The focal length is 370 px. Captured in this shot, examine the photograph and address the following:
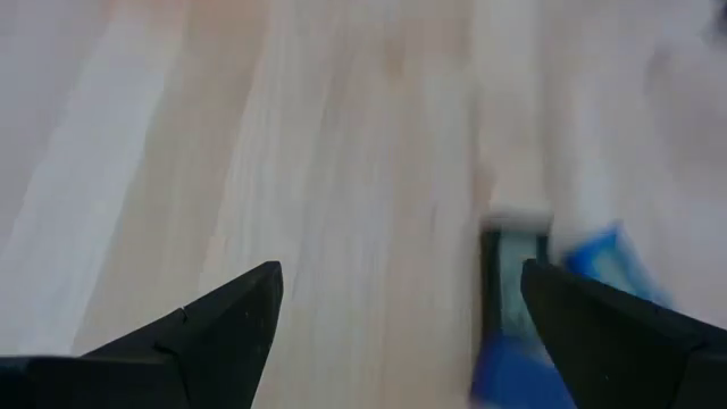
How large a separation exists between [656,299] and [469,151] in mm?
137

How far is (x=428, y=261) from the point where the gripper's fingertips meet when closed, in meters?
0.096

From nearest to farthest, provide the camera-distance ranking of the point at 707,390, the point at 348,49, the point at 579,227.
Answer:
the point at 707,390
the point at 579,227
the point at 348,49

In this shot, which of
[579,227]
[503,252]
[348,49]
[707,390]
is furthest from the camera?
[348,49]

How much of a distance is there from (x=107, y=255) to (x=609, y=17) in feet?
1.294

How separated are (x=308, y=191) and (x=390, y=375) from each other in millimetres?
105

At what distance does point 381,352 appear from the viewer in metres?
0.181

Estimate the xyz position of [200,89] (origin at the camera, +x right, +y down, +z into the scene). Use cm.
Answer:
(-10.0, -7.2, 22.0)

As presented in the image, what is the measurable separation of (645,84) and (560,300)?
0.915ft

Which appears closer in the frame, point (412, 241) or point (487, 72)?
point (412, 241)

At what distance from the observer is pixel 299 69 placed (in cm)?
23.6

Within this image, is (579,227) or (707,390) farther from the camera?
(579,227)

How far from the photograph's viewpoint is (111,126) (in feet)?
0.666

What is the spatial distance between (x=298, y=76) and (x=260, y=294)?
17.9cm

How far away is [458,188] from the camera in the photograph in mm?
221

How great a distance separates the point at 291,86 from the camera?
0.230m

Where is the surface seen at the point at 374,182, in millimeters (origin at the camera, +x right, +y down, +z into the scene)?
(4, -15, 214)

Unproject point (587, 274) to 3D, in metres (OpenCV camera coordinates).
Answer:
(0.119, 0.036, 0.197)

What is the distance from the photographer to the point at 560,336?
0.291 ft

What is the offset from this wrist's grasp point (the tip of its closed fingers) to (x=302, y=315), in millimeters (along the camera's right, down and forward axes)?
(-42, 34, 72)

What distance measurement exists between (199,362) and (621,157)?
0.282m

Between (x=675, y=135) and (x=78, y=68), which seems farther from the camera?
(x=675, y=135)

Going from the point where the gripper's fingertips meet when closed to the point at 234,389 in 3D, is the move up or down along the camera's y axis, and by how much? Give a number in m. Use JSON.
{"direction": "down", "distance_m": 0.019}

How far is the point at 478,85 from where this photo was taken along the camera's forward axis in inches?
9.97

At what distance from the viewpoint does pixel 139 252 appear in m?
0.181

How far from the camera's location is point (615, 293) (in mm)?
79

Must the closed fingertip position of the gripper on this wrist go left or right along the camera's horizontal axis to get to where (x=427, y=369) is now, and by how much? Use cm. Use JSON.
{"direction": "right", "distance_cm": 2.0}
